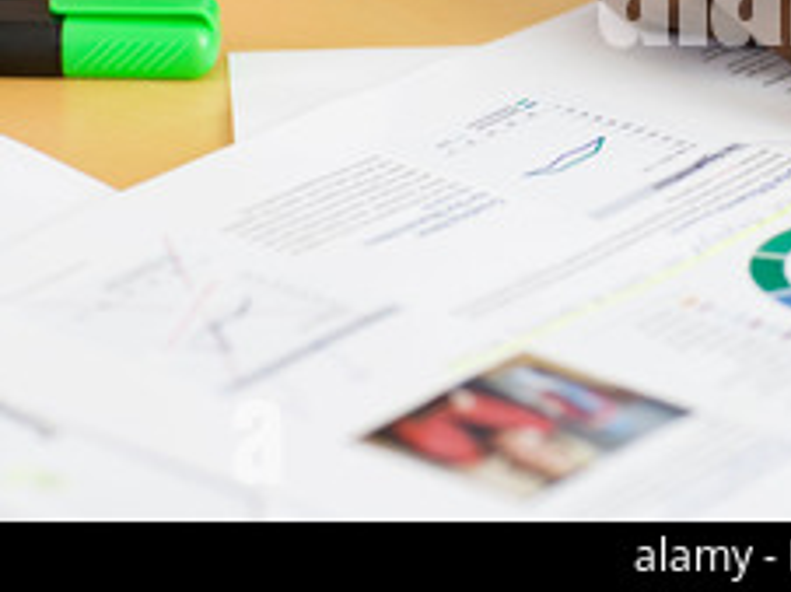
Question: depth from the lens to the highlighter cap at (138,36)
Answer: 75.4 centimetres

